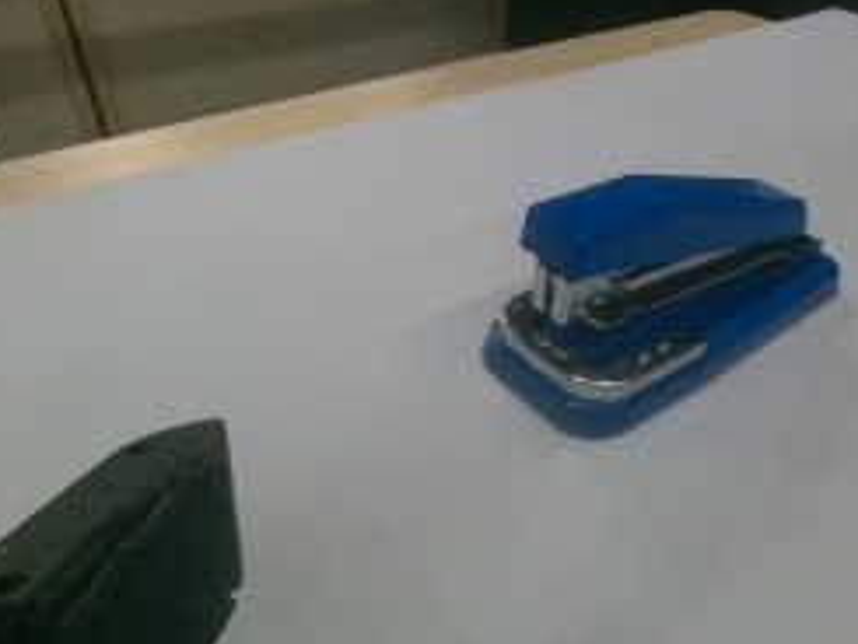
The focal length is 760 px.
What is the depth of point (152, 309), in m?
0.26
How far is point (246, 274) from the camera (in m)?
0.28
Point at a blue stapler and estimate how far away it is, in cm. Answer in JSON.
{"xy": [684, 267], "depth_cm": 24.0}
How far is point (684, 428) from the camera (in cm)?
22.4
